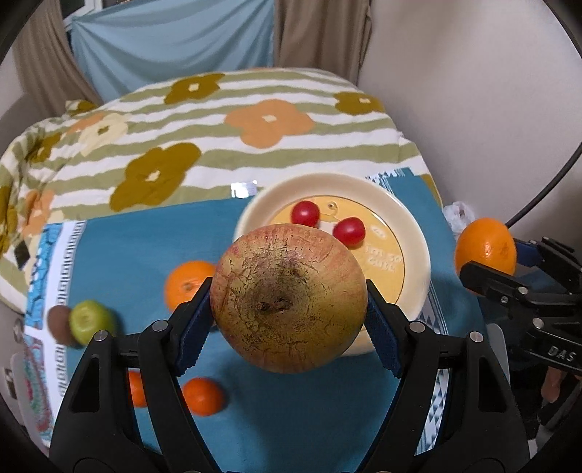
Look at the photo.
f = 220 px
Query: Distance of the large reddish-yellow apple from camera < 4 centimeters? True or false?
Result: false
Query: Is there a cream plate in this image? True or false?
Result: true
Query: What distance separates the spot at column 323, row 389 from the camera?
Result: Roughly 15.8 centimeters from the viewpoint.
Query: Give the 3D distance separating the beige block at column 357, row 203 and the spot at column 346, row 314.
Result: I can't see the beige block here.
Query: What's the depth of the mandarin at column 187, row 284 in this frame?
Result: Around 15.9 centimeters.
